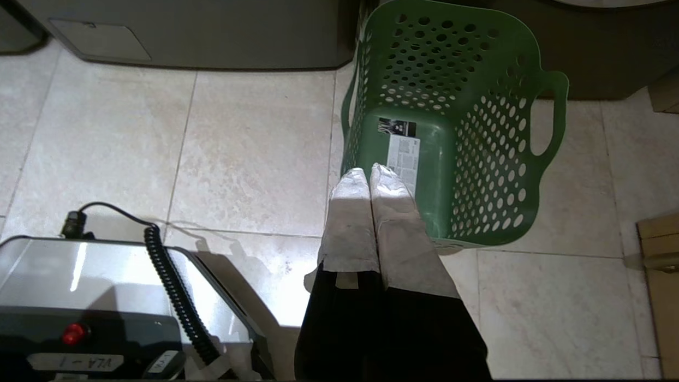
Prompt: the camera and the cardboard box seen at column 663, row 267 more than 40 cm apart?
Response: yes

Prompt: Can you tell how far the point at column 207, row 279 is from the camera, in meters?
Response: The point at column 207, row 279 is at a depth of 0.496 m.

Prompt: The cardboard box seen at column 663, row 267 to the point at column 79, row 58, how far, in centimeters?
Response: Straight-line distance, the cardboard box seen at column 663, row 267 to the point at column 79, row 58: 142.0 cm.

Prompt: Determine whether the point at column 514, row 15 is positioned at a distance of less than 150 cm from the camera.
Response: yes

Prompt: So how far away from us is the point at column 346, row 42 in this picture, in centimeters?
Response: Looking through the camera, the point at column 346, row 42 is about 81.1 cm away.

